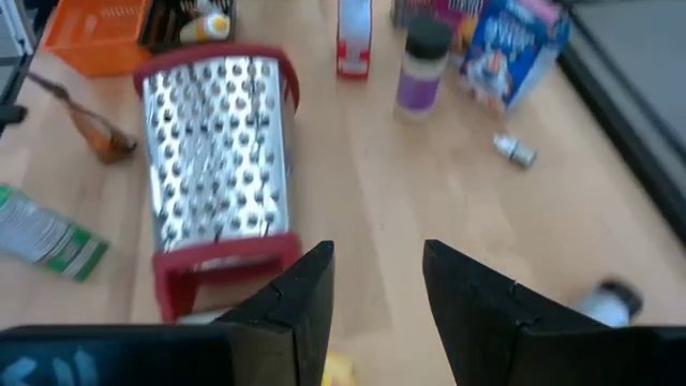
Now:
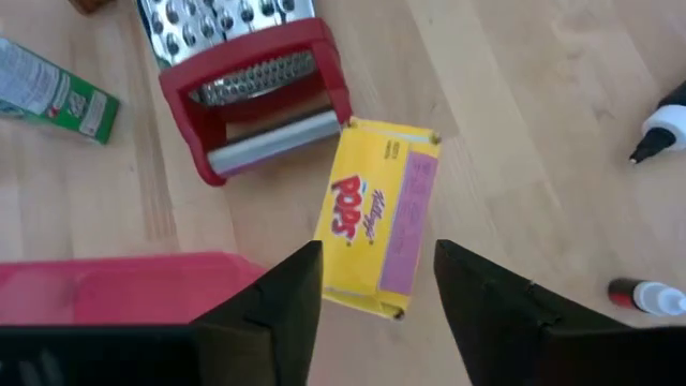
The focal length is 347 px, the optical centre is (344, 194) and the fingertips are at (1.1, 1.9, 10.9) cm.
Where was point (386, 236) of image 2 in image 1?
out of view
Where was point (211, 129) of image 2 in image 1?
[183, 301]
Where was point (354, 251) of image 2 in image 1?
out of view
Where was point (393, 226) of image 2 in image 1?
out of view
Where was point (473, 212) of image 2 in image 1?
out of view
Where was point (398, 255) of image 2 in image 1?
out of view
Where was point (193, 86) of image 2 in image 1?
[179, 268]
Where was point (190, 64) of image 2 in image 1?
[180, 254]
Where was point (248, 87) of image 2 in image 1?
[224, 261]
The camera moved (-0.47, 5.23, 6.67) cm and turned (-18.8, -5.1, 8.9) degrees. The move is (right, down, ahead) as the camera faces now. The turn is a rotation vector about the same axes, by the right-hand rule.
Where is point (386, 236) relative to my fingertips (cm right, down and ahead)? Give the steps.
Match in image 1: out of view, so can't triangulate
Estimated depth ≈ 13.5 cm
Right of the camera = (x - centre x) * depth / focal length = (386 - 344) * 13.5 / 347 = 1.6 cm
Down from the camera = (y - centre y) * depth / focal length = (236 - 194) * 13.5 / 347 = 1.6 cm
Offset = (right, down, depth) - fingertips = (1.6, 1.6, 13.5) - (1.1, 1.9, 10.9) = (0.5, -0.3, 2.6) cm
Would closing now pinch that exact spot? no
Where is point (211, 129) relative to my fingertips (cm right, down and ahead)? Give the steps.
Match in image 1: (183, 301)
Lens distortion: small
Without the rotation = (183, 301) rotated by (18.8, 5.1, -8.9) degrees = (235, 202)
Disparity in y = 202 - 129 = 73 px
Pixels from centre = 202 - 194 = 8 px
Depth = (focal length * move down - pixels from centre * move ahead) / disparity = (347 * 5.23 - 8 * 6.67) / 73 = (1814.81 - 53.36) / 73 = 1761.45 / 73 = 24.1 cm
Right of the camera = (x - centre x) * depth / focal length = (211 - 344) * 24.1 / 347 = -9.2 cm
Down from the camera = (y - centre y) * depth / focal length = (129 - 194) * 24.1 / 347 = -4.5 cm
Offset = (right, down, depth) - fingertips = (-9.2, -4.5, 24.1) - (1.1, 1.9, 10.9) = (-10.3, -6.4, 13.2) cm
Would closing now pinch that exact spot? no
